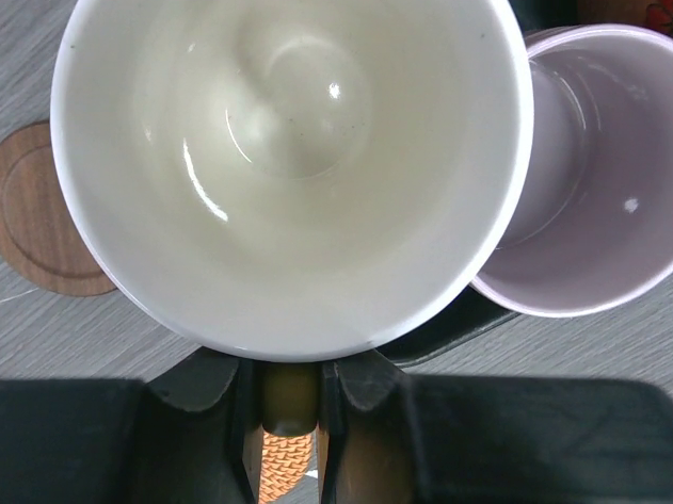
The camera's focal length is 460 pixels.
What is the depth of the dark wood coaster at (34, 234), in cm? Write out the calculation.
True size ≈ 8.0 cm
Edge pixels: (3, 142), (65, 295)
Apparent size = √((65 - 3)² + (295 - 142)²) = 165 px
Depth = focal length · true size / apparent size = 460 · 8.0 / 165 = 22.3 cm
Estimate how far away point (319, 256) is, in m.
0.111
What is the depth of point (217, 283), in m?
0.100
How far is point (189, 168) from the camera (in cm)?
11.5
